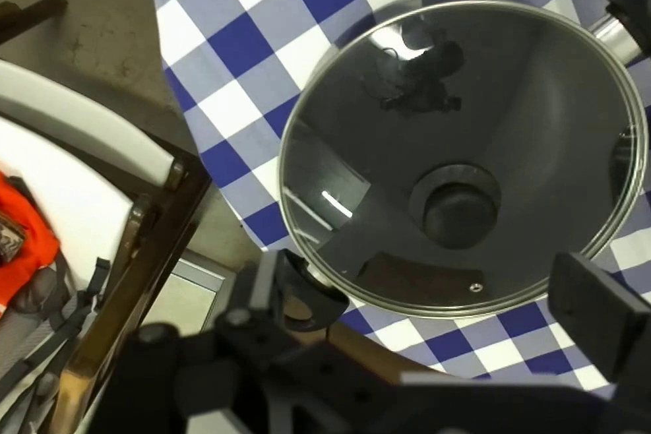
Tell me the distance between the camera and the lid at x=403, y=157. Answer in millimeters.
346 millimetres
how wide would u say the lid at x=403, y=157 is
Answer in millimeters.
252 millimetres
